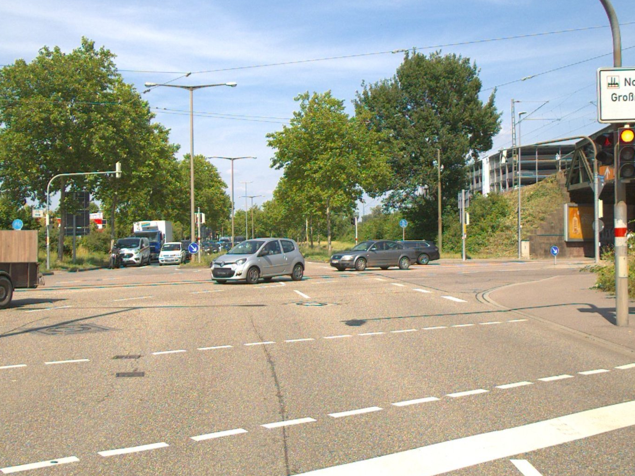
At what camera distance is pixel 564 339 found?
36.8ft

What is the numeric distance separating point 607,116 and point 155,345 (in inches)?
315

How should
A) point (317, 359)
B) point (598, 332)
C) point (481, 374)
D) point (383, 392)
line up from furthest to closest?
1. point (598, 332)
2. point (317, 359)
3. point (481, 374)
4. point (383, 392)

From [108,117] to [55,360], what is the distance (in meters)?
42.3

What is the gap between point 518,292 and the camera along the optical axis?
1984 centimetres

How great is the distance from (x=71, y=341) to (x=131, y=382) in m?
3.44

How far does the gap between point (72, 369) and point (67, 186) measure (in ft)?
151

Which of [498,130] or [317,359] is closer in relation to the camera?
[317,359]

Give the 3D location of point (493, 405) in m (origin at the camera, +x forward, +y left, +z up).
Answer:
(6.77, -1.58, -1.44)

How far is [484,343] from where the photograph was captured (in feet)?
35.1

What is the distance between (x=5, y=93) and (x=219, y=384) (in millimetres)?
41797

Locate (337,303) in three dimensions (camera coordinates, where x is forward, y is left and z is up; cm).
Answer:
(1709, -46, -142)

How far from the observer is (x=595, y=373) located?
27.5 ft

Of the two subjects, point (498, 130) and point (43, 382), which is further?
point (498, 130)

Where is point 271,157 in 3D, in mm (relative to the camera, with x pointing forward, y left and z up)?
(59924, 3699, 6145)

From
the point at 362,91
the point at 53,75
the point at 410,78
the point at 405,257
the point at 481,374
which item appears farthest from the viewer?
the point at 362,91

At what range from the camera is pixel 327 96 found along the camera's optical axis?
61.1 m

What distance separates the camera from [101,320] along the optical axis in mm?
13463

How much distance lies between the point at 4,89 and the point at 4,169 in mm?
4578

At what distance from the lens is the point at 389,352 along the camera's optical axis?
977cm

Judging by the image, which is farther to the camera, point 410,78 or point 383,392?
point 410,78

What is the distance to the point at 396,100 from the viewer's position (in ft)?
217

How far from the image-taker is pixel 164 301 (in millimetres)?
17569
